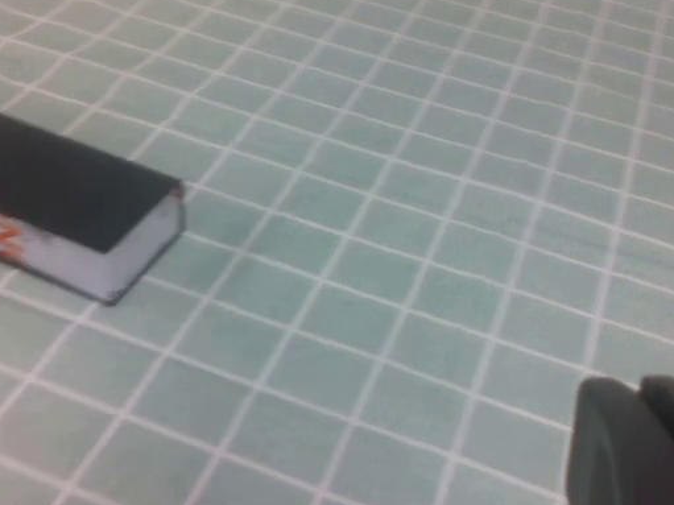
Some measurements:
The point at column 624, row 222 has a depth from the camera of 493 mm.
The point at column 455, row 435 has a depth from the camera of 362 mm.
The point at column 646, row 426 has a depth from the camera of 95 mm.
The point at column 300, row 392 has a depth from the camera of 371 mm.
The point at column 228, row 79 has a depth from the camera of 571 mm.
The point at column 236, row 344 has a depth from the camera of 389 mm.
